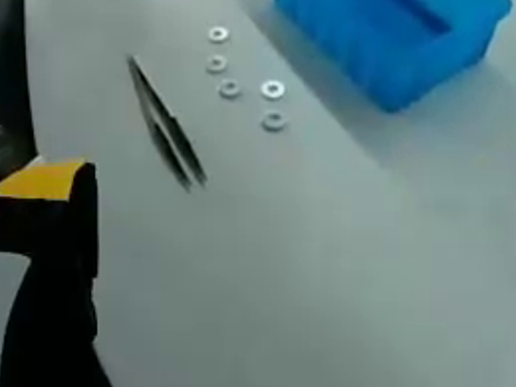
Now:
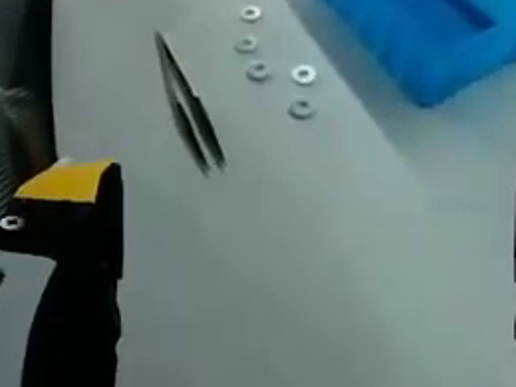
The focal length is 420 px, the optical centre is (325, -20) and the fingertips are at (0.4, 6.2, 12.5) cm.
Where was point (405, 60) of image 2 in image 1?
[370, 69]
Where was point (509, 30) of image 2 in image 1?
[467, 34]
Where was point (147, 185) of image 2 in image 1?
[127, 197]
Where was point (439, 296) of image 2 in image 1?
[421, 293]
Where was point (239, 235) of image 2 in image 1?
[222, 244]
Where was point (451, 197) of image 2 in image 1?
[422, 197]
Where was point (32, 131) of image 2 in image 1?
[13, 161]
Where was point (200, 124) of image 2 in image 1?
[178, 142]
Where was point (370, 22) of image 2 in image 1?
[333, 36]
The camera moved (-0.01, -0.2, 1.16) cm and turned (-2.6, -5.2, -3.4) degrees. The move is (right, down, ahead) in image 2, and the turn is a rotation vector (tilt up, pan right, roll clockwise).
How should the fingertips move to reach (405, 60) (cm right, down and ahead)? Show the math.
In image 1: (370, 69)
Lens distortion: small
Corrected for the turn = (370, 69) rotated by (2.6, 5.2, 3.4) degrees = (404, 54)
Disparity in y = 54 - 60 = -6 px, too small to triangulate
Estimated depth ≈ 25.0 cm
Right of the camera ≈ 4.9 cm
Down from the camera ≈ 4.9 cm
Offset = (right, down, depth) - fingertips = (4.9, 4.9, 25.0) - (0.4, 6.2, 12.5) = (4.5, -1.3, 12.5) cm
Would the fingertips close on that exact spot? no
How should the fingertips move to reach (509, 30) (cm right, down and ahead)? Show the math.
In image 1: (467, 34)
Lens distortion: too large to triangulate
Estimated depth ≈ 24.1 cm
Right of the camera ≈ 11.3 cm
Down from the camera ≈ 3.1 cm
Offset = (right, down, depth) - fingertips = (11.3, 3.1, 24.1) - (0.4, 6.2, 12.5) = (10.9, -3.1, 11.6) cm
Would the fingertips close on that exact spot? no
